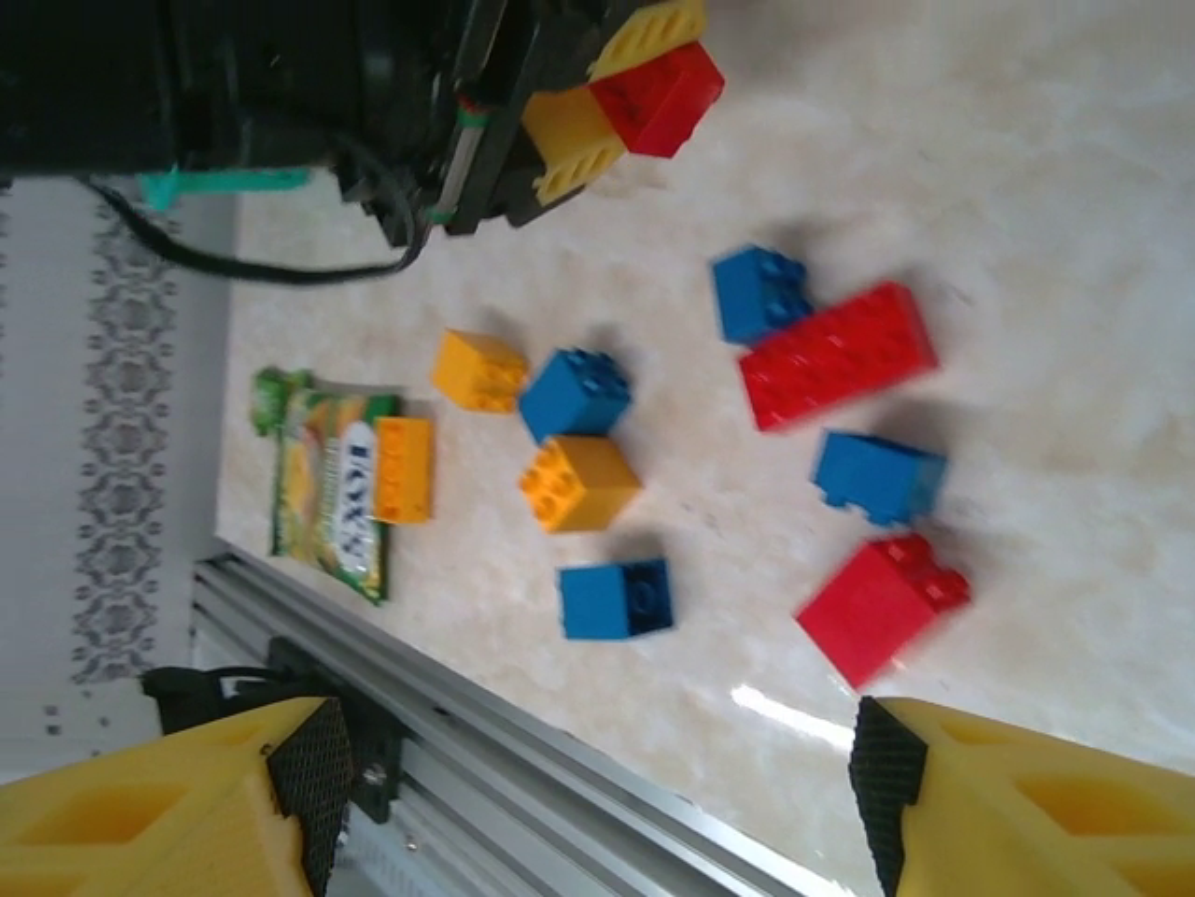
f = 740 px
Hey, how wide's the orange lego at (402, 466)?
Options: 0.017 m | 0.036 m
0.036 m
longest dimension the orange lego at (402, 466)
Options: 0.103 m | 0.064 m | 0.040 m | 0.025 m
0.064 m
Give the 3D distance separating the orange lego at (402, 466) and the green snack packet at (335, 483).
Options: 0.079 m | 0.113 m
0.079 m
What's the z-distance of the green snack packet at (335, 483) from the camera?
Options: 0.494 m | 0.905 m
0.494 m
